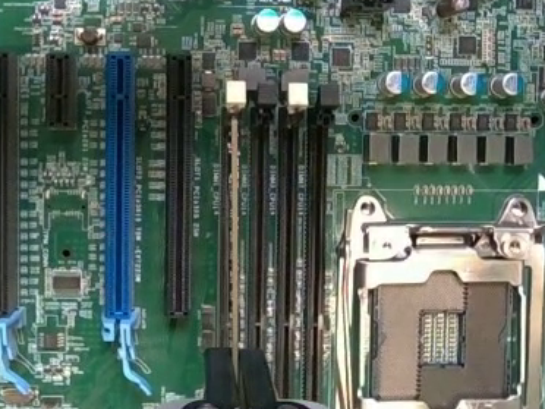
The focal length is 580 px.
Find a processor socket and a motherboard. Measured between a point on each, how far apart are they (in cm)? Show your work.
Processor socket: pixel (443, 302), depth ≈ 20.8 cm
Motherboard: pixel (100, 160), depth ≈ 20.5 cm
Gap in the image plane ≈ 13.4 cm
Depth gap = 20.8 - 20.5 = 0.3 cm
Straight-line distance = √(gap in the image plane² + depth gap²) = √(13.4² + 0.3²) = 13.4 cm
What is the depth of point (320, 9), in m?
0.21
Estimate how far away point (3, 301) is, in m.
0.20
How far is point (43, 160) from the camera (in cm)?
20.5
